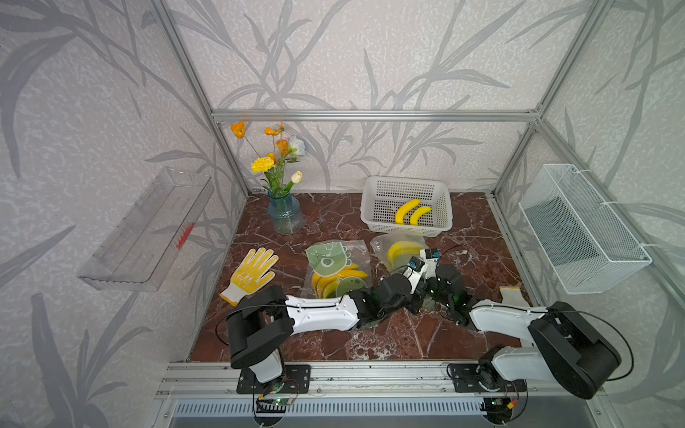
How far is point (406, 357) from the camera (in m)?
0.790
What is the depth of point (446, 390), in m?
0.734
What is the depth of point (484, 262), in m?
0.997
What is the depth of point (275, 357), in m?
0.576
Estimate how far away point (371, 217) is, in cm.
112.8
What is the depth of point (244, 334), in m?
0.452
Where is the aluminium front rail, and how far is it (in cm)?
(181, 379), 76.0 cm
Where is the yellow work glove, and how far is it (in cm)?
(253, 273), 95.8 cm
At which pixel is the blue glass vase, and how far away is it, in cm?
(285, 213), 100.3 cm
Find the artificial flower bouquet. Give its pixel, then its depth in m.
(272, 166), 0.879 m
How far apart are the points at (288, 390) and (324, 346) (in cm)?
14.5
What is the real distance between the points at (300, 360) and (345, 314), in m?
0.360
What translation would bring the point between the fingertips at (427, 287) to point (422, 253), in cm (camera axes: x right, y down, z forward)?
-0.5, -9.6, 3.5
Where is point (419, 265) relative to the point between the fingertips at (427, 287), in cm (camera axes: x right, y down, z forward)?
-4.7, -8.3, -10.3
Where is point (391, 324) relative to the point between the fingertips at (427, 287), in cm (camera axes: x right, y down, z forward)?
-9.9, 14.0, 7.4
